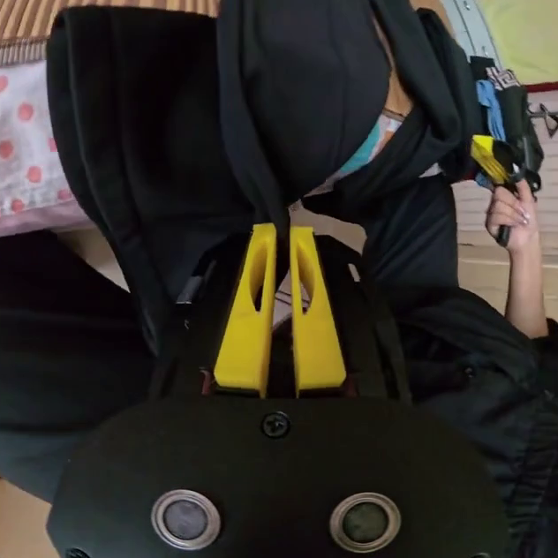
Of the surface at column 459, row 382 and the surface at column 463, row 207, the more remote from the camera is the surface at column 463, row 207.
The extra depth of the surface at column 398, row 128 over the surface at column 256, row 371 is 0.208 m.
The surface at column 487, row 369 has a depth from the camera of 0.201 m.
